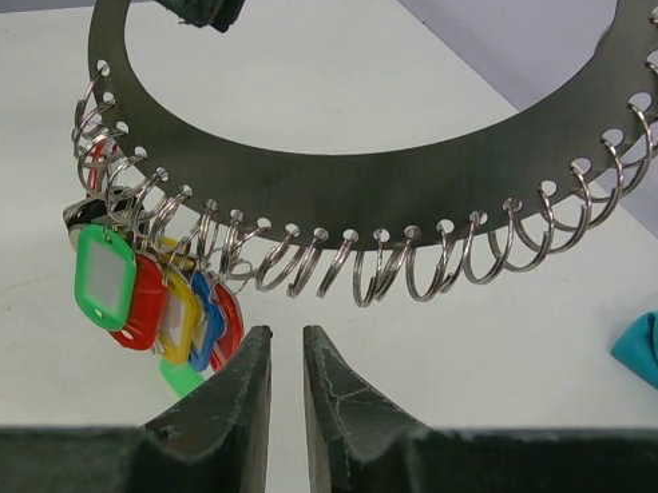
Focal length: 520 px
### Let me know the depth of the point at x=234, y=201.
~143 mm

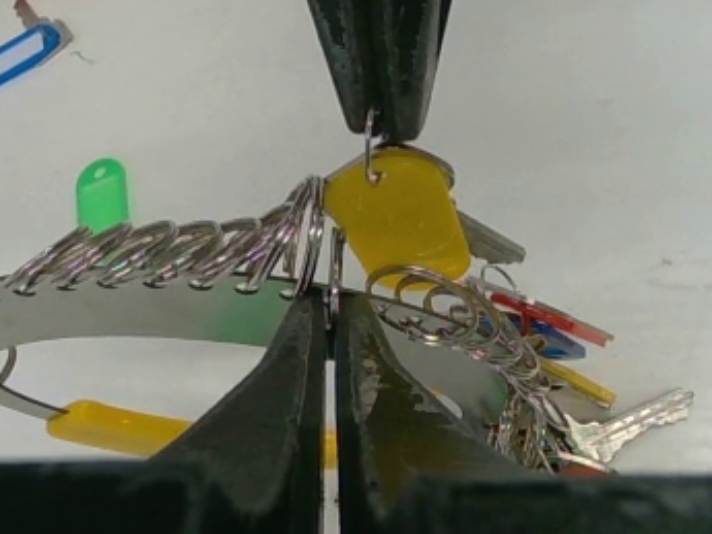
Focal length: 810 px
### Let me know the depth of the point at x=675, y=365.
~233 mm

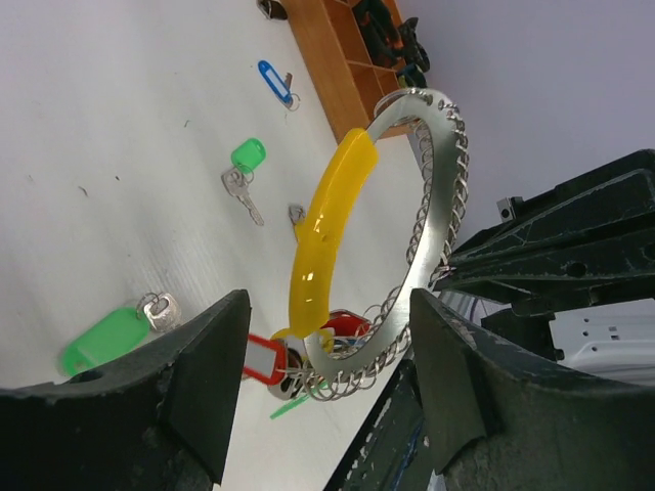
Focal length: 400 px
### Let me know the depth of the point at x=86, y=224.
~221 mm

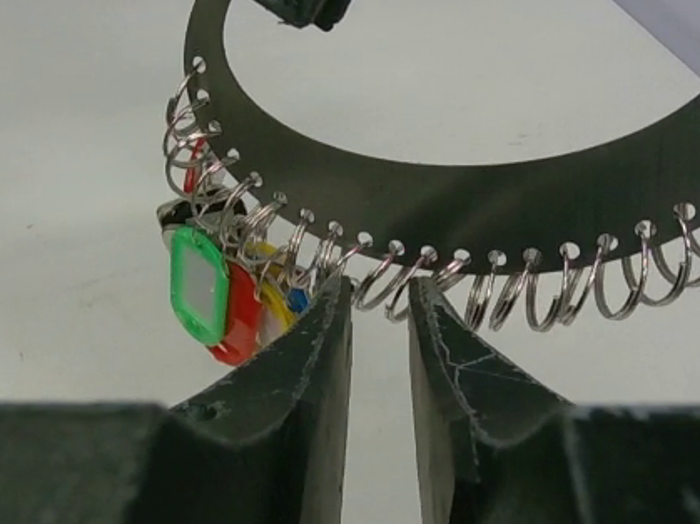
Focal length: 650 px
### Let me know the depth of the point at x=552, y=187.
~140 mm

